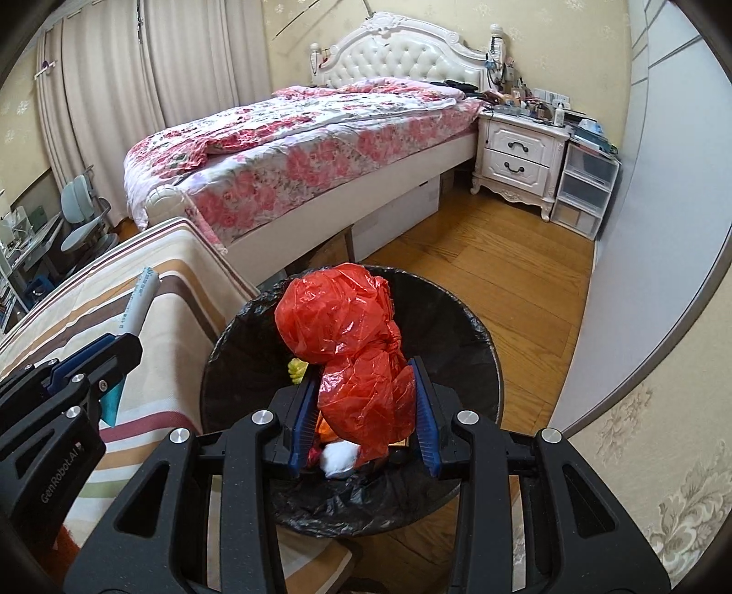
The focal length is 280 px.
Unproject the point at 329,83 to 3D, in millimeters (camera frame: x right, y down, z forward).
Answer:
(-364, -2055, 2154)

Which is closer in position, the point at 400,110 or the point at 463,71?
the point at 400,110

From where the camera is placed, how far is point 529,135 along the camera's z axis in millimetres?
1165

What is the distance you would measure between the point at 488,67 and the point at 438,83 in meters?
0.392

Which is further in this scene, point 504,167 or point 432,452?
point 504,167

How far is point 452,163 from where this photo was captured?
1364 millimetres

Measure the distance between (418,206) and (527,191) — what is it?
0.695 meters

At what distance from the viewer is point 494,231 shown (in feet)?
4.409

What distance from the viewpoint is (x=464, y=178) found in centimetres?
175.2

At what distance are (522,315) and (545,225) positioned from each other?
2.607ft

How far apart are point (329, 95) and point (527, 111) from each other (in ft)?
4.412

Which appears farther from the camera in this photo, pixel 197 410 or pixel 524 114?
pixel 524 114

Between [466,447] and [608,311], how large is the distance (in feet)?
2.783

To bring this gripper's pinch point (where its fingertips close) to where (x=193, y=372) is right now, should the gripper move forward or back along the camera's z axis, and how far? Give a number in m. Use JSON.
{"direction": "forward", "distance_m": 0.069}

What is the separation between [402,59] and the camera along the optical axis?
159.7 centimetres

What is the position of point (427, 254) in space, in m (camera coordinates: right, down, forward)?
(0.272, -0.181, 1.236)

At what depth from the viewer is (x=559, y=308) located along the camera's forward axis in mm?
944

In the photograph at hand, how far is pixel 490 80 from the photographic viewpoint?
133.6cm

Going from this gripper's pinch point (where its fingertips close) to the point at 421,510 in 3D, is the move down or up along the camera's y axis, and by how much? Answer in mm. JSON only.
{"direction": "down", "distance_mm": 105}

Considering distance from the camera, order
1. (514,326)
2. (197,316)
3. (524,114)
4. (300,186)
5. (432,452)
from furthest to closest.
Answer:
(524,114) → (514,326) → (300,186) → (197,316) → (432,452)

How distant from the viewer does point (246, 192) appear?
63.0 centimetres

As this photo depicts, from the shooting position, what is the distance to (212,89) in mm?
1953

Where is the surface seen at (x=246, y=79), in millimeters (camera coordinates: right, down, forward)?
(-1292, -2305, 2150)

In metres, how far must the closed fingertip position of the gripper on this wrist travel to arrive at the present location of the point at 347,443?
0.196

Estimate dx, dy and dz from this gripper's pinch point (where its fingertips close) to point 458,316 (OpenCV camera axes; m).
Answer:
(0.089, -0.015, 0.139)

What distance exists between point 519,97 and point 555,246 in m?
0.990

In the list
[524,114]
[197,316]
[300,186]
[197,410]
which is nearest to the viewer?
[197,410]
